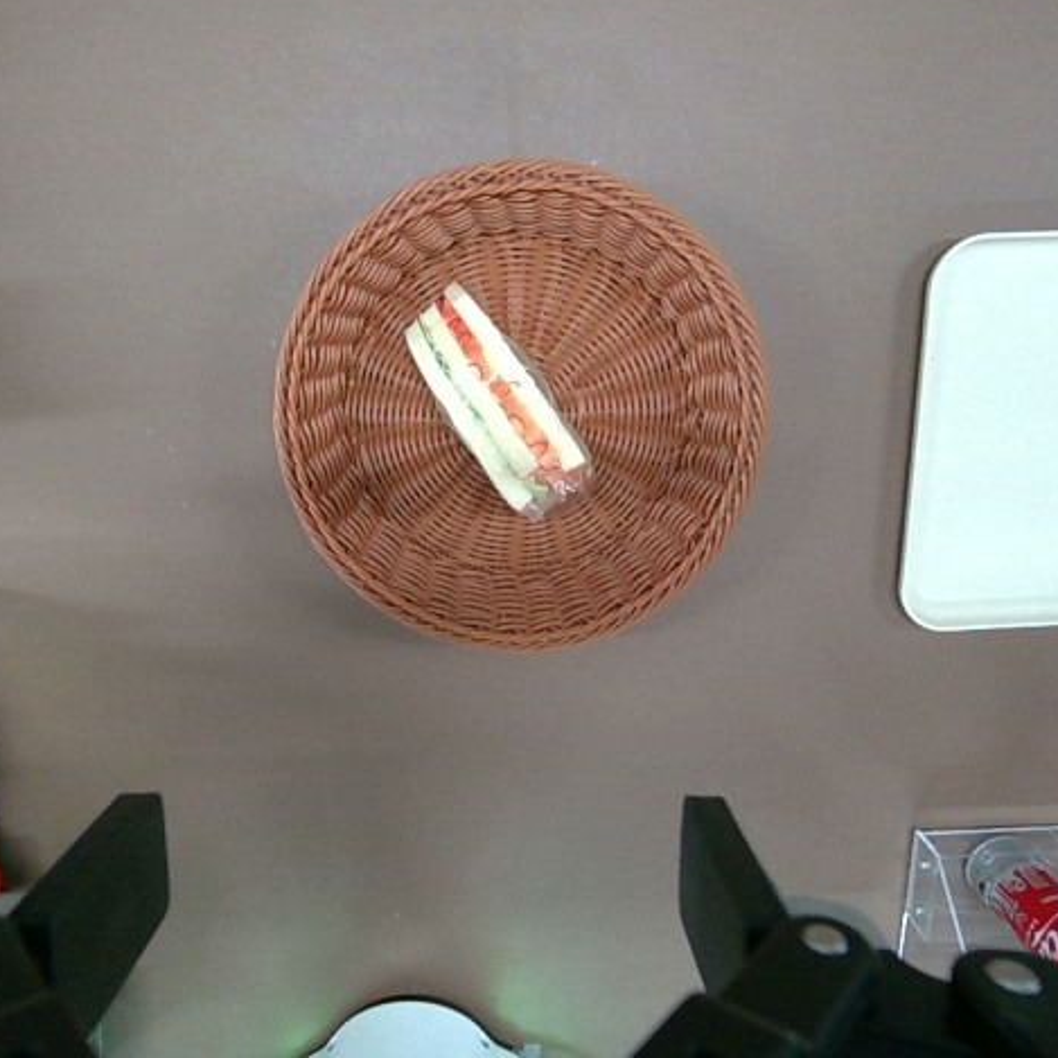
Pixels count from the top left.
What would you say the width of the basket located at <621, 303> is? 0.289 m
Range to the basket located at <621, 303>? 0.543 m
